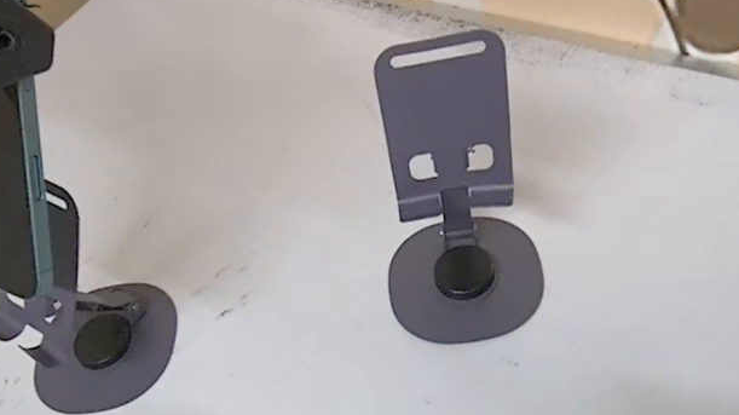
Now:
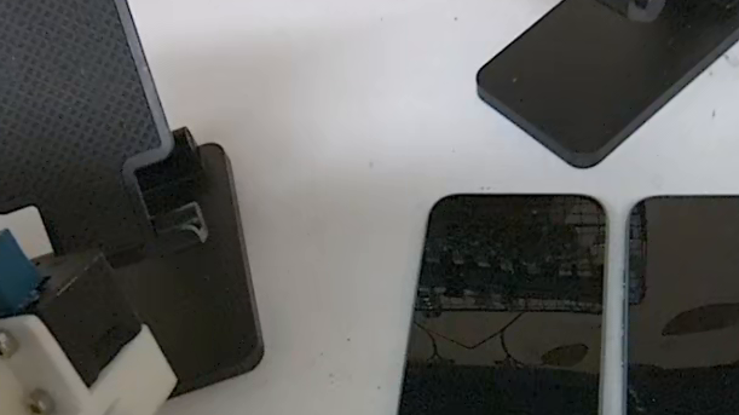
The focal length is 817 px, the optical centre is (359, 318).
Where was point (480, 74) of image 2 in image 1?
out of view
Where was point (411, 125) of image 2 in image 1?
out of view
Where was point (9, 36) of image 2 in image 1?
out of view
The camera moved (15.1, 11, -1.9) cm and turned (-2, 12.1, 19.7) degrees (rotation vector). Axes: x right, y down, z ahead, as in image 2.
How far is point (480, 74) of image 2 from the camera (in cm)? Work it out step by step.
In image 1: out of view, so can't triangulate
Depth by eye ≈ 36.6 cm
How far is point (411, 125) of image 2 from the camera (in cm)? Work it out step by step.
In image 1: out of view, so can't triangulate
Depth by eye ≈ 37.1 cm
